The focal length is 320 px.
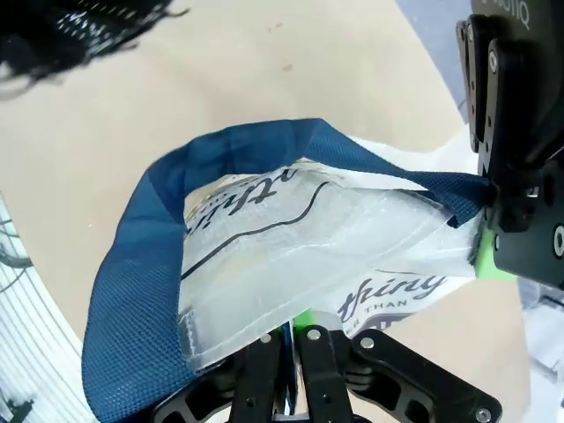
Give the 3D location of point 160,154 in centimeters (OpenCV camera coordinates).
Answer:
(-14.7, -7.4, 35.1)

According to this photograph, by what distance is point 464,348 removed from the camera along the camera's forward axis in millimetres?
399

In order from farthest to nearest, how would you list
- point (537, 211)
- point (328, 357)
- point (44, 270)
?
point (44, 270), point (328, 357), point (537, 211)

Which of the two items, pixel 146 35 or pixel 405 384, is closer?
pixel 405 384

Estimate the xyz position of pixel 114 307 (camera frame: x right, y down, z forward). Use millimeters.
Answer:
(-53, 27, 86)

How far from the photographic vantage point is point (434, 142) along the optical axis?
390 millimetres

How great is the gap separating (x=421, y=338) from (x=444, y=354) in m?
0.055

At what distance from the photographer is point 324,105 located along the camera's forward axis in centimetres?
37.3

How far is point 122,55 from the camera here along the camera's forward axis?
1.115 feet

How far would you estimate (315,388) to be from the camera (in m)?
0.075

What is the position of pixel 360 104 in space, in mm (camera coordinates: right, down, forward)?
(94, -143, 379)

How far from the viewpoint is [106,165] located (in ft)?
1.121

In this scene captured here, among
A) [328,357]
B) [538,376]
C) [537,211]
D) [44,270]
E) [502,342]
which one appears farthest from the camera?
[538,376]

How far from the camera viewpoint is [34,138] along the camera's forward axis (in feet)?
1.062

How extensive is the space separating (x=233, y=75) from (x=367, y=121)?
0.574ft

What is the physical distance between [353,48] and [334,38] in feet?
0.094

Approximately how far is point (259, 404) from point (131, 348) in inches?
1.50

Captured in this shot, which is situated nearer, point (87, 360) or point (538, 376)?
point (87, 360)

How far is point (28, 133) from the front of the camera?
0.322 meters

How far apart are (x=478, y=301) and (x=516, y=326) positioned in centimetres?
11.5

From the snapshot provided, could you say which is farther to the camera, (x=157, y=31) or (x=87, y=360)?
(x=157, y=31)

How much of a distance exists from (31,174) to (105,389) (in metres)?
0.400

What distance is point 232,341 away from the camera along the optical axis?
90 mm
